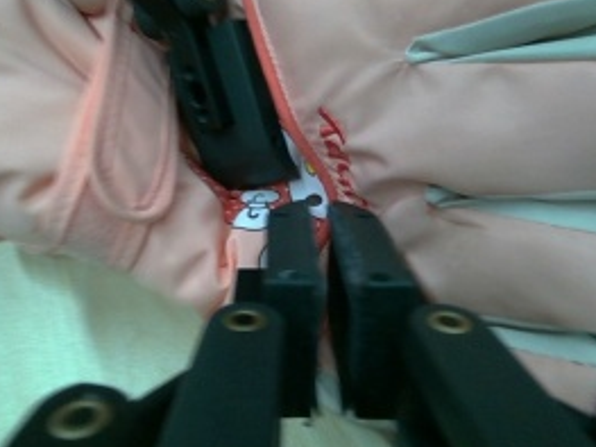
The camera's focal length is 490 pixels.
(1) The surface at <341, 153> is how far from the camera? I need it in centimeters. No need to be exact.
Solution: 12 centimeters
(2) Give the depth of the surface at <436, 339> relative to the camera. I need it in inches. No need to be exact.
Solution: 3 inches
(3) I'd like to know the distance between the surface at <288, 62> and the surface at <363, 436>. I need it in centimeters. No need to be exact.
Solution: 9 centimeters
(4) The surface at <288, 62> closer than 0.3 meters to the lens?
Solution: Yes
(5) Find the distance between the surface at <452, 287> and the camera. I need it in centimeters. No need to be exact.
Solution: 12 centimeters
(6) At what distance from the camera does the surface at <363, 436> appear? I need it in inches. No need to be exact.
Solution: 5 inches
